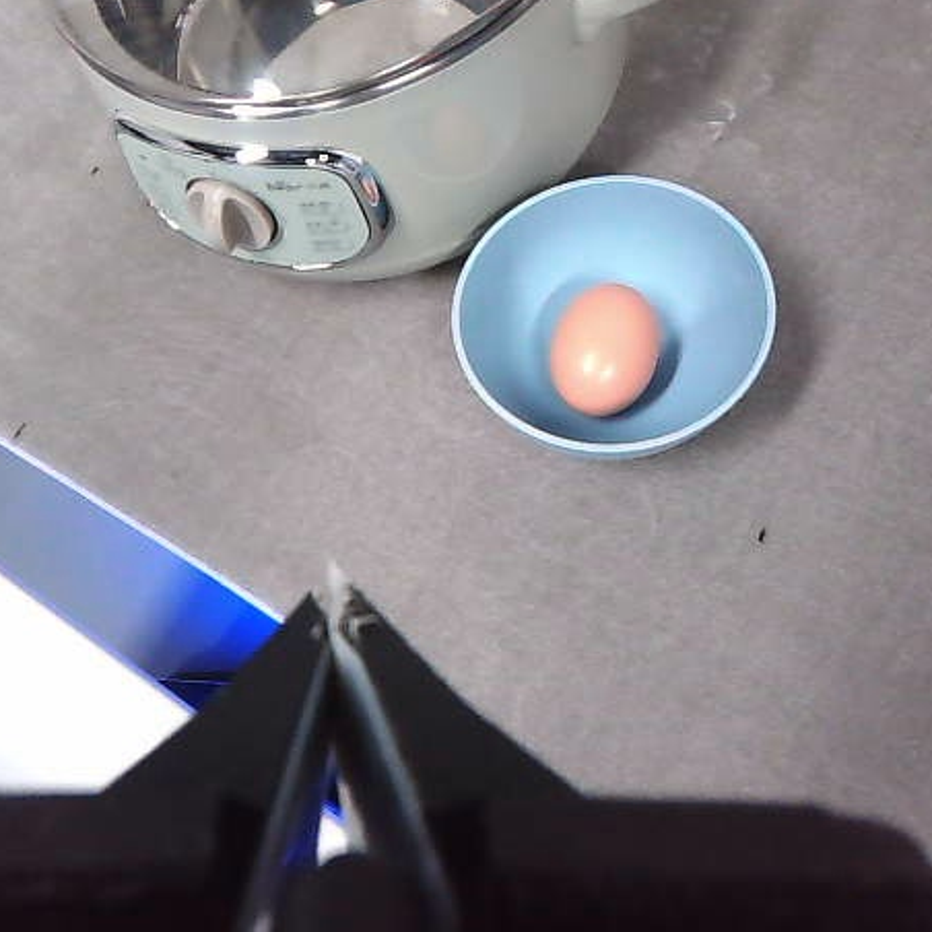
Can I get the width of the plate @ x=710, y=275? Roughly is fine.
5 inches or so.
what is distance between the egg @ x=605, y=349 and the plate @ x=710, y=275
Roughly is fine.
I get 2 inches.
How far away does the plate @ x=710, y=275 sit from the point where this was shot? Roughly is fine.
Depth: 15 inches.
